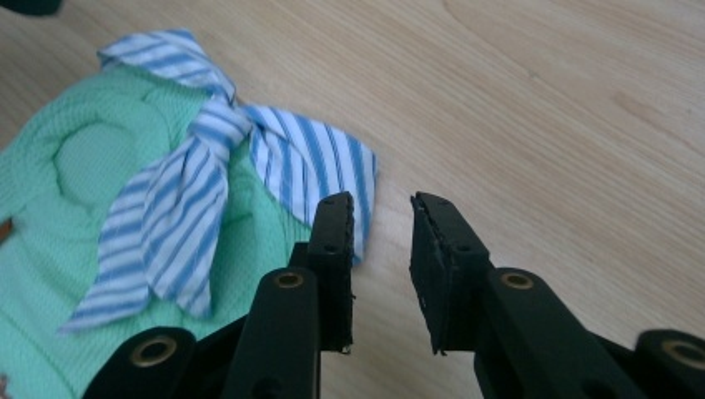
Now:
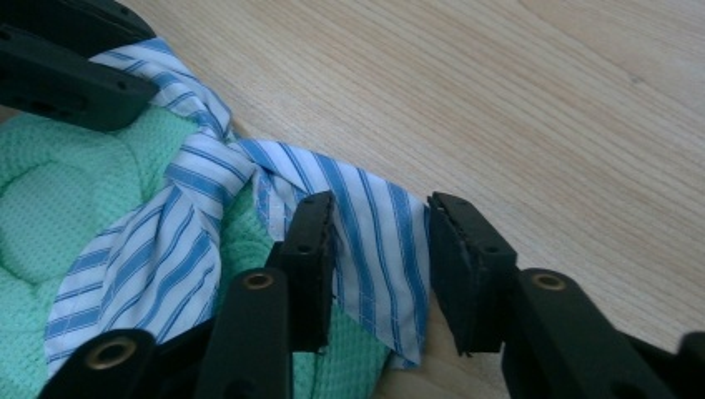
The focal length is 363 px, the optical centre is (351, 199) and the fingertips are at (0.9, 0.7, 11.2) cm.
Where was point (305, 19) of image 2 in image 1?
[294, 24]
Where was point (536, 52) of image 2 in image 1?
[463, 53]
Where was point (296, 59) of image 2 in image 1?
[287, 54]
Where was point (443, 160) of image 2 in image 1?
[390, 128]
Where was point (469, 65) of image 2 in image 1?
[414, 62]
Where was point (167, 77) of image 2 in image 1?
[185, 56]
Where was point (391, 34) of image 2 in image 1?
[358, 37]
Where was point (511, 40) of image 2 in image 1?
[445, 44]
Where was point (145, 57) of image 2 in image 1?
[168, 39]
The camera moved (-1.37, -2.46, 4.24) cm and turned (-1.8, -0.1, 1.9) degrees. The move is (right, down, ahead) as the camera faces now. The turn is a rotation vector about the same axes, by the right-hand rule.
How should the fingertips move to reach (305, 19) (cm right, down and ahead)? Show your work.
In image 1: (294, 24)
Lens distortion: small
Corrected for the turn = (294, 24) rotated by (1.8, 0.1, -1.9) degrees = (288, 12)
Parallax in x = 288 − 305 = -17 px
Pixels from centre = 288 − 351 = -63 px
Depth = (focal length × move right − pixels from centre × move ahead) ÷ parallax = (363 × (-1.37) − (-63) × 4.24) ÷ (-17) = (-497.31 − (-267.12)) ÷ (-17) = -230.19 ÷ (-17) = 13.5 cm
Right of the camera = (x − centre x) × depth ÷ focal length = (305 − 351) × 13.5 ÷ 363 = -1.7 cm
Down from the camera = (y − centre y) × depth ÷ focal length = (19 − 199) × 13.5 ÷ 363 = -6.7 cm
Offset = (right, down, depth) − fingertips = (-1.7, -6.7, 13.5) − (0.9, 0.7, 11.2) = (-2.6, -7.4, 2.3) cm
Between the fingers? no
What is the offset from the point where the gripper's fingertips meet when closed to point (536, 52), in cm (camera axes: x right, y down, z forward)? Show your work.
In image 1: (463, 53)
Lens distortion: small
Corrected for the turn = (463, 53) rotated by (1.8, 0.1, -1.9) degrees = (460, 36)
Parallax in x = 460 − 536 = -76 px
Pixels from centre = 460 − 351 = 109 px
Depth = (focal length × move right − pixels from centre × move ahead) ÷ parallax = (363 × (-1.37) − 109 × 4.24) ÷ (-76) = (-497.31 − 462.16) ÷ (-76) = -959.47 ÷ (-76) = 12.6 cm
Right of the camera = (x − centre x) × depth ÷ focal length = (536 − 351) × 12.6 ÷ 363 = 6.4 cm
Down from the camera = (y − centre y) × depth ÷ focal length = (52 − 199) × 12.6 ÷ 363 = -5.1 cm
Offset = (right, down, depth) − fingertips = (6.4, -5.1, 12.6) − (0.9, 0.7, 11.2) = (5.5, -5.8, 1.4) cm
Between the fingers? no
